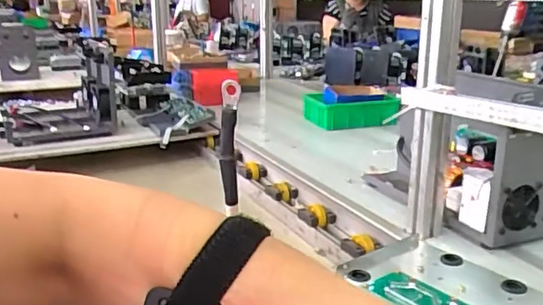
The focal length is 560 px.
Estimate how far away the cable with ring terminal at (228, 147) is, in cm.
33.0
